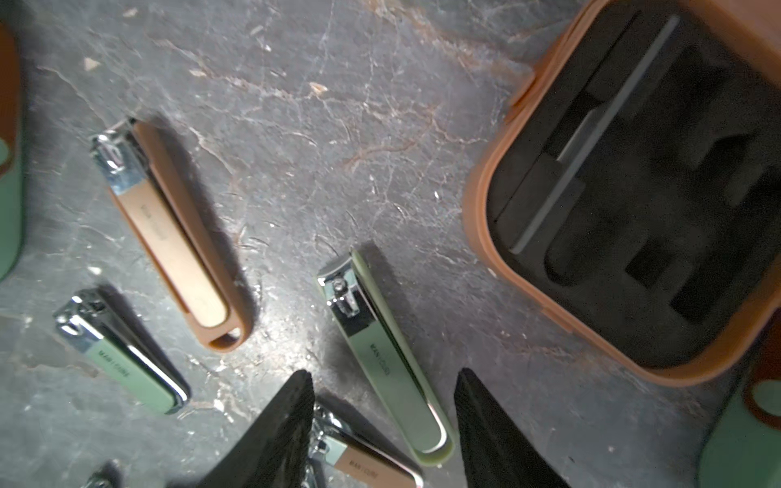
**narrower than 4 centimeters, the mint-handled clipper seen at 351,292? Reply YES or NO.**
YES

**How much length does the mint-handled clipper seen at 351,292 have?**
It comes to about 9.2 centimeters.

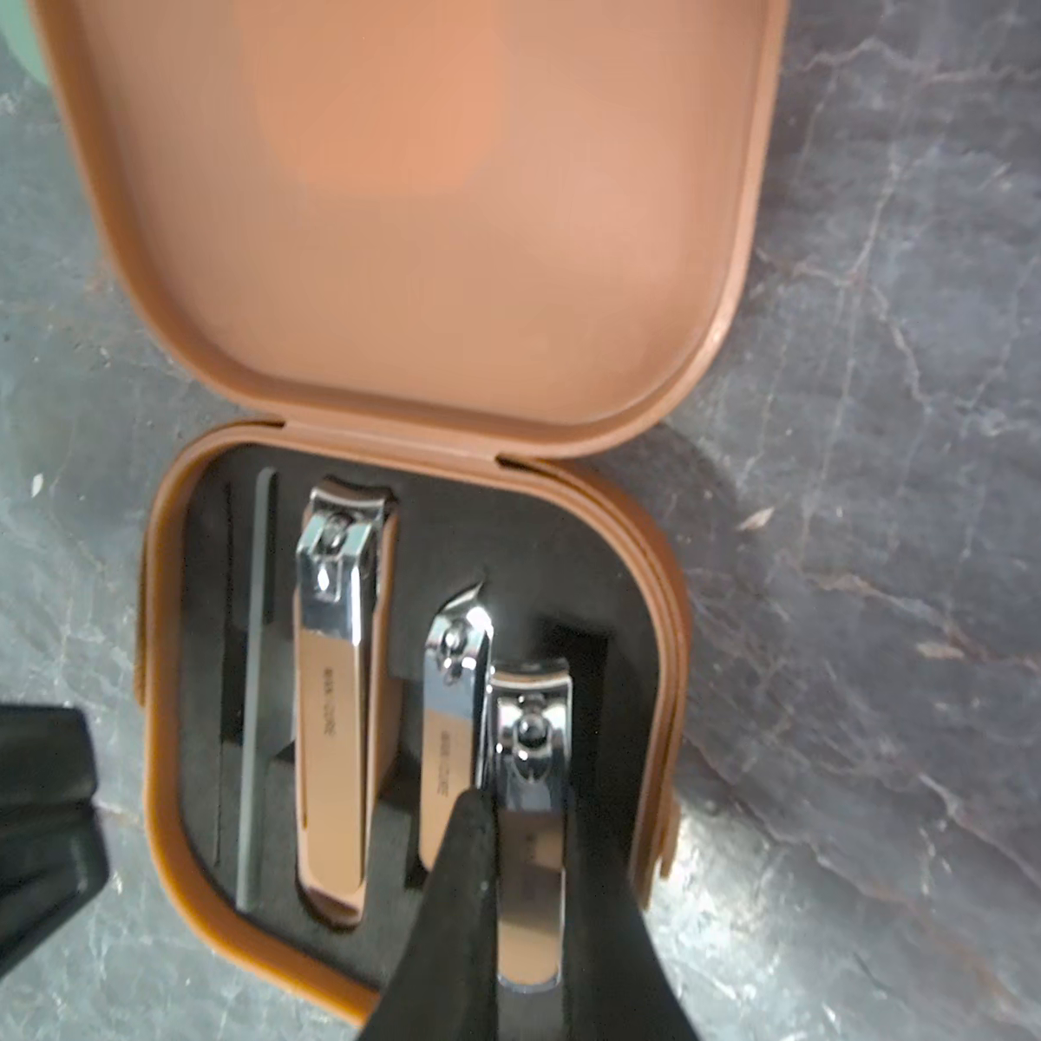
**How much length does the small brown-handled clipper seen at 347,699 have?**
It comes to about 8.5 centimeters.

